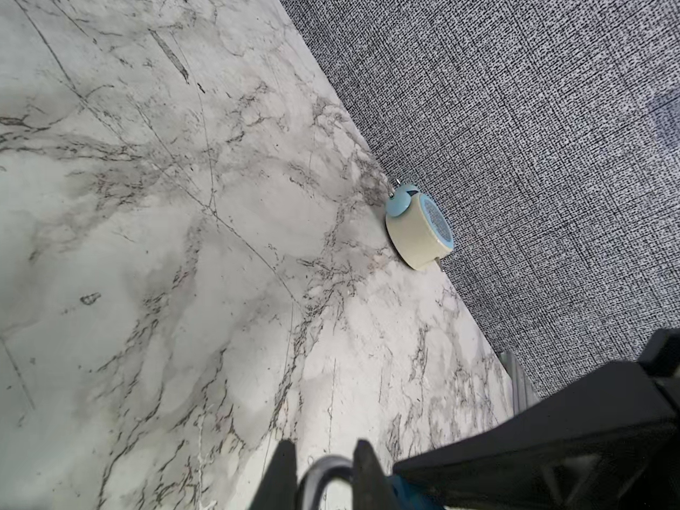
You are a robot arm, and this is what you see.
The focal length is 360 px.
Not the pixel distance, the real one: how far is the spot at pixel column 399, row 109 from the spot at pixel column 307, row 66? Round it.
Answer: 17 centimeters
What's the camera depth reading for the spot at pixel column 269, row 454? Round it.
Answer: 20 centimeters
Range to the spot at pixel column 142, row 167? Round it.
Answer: 22 centimeters
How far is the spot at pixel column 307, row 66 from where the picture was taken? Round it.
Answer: 49 centimeters
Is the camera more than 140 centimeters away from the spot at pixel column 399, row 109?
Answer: nope
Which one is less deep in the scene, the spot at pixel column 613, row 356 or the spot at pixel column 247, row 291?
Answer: the spot at pixel column 247, row 291
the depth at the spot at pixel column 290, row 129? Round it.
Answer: 38 centimeters
